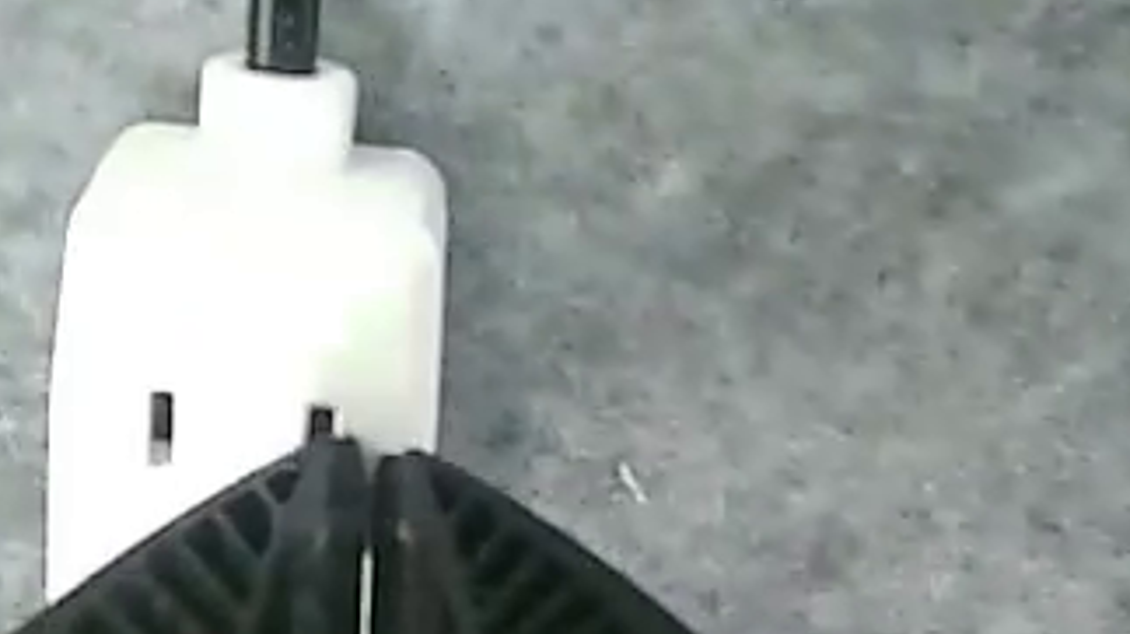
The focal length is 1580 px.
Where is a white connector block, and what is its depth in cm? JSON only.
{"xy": [257, 257], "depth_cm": 12.5}
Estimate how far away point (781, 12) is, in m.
0.13
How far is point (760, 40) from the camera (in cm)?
13.1
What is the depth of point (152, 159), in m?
0.13
